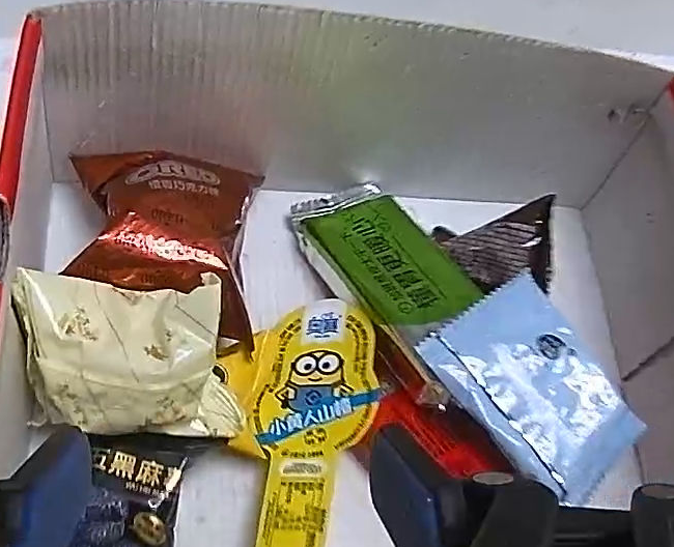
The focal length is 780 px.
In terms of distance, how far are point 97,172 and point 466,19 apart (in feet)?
0.890

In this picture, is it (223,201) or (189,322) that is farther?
(223,201)

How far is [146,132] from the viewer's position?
325mm

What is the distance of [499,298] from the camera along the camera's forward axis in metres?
0.298

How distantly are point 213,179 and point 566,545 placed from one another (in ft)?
0.797

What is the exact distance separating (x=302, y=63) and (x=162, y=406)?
147 millimetres

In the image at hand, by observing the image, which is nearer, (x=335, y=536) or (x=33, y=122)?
(x=33, y=122)

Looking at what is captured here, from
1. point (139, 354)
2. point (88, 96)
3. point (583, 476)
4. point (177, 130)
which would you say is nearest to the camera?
point (139, 354)

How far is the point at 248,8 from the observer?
11.10 inches

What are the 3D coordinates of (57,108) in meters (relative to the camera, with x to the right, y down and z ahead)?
(-0.116, -0.069, 0.304)

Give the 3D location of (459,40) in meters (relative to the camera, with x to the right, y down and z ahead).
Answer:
(0.051, -0.094, 0.303)

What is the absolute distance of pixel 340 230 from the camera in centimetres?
34.3

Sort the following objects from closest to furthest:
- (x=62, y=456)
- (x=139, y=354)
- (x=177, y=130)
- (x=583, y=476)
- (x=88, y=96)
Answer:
1. (x=62, y=456)
2. (x=139, y=354)
3. (x=583, y=476)
4. (x=88, y=96)
5. (x=177, y=130)

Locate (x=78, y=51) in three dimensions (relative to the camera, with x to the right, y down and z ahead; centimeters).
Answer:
(-9.9, -8.7, 28.2)

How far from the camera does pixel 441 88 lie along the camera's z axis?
32.5cm

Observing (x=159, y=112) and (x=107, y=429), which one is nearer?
(x=107, y=429)

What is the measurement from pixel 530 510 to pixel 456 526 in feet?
0.042

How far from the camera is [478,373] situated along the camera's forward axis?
0.927 feet

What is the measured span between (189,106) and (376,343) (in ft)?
0.413

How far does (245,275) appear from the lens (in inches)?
13.60

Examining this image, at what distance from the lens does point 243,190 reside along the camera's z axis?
0.329 metres

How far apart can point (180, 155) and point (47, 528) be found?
0.759ft

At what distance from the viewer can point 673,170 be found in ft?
1.073
